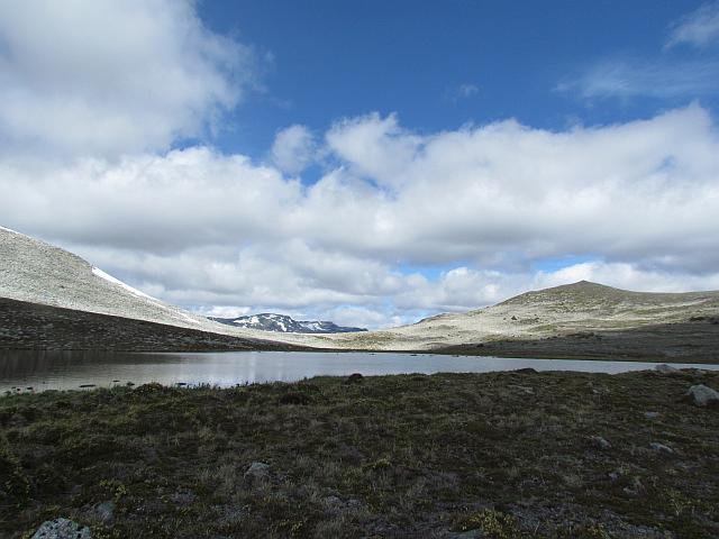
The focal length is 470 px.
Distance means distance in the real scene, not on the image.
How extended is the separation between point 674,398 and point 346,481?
31613mm

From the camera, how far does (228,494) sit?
13945 millimetres

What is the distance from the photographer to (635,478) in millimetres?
17047

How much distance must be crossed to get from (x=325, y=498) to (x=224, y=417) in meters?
10.8

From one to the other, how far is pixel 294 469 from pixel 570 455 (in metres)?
11.9

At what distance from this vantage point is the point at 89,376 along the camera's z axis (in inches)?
1775

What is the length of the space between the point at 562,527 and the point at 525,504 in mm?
1897

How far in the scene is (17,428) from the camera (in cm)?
1909

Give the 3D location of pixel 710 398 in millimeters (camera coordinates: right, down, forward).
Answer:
(24341, 8918, 32438)

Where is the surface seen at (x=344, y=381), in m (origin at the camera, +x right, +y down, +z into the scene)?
(-1.30, 9.55, 39.97)

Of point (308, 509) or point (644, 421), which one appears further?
point (644, 421)

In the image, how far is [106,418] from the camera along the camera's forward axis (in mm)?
21484

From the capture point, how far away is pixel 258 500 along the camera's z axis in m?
13.5

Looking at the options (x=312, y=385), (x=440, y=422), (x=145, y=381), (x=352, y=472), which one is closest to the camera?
(x=352, y=472)

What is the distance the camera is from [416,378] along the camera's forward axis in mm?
40500

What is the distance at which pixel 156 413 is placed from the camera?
22.5 meters

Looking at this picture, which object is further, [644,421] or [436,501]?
[644,421]

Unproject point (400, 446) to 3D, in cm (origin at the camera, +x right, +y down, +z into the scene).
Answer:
(175, 755, 1997)

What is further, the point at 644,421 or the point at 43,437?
the point at 644,421

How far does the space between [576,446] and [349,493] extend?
39.9 ft

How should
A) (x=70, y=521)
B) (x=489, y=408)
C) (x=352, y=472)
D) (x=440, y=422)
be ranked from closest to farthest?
(x=70, y=521)
(x=352, y=472)
(x=440, y=422)
(x=489, y=408)

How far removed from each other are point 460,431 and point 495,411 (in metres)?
6.25

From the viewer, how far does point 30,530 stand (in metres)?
10.4
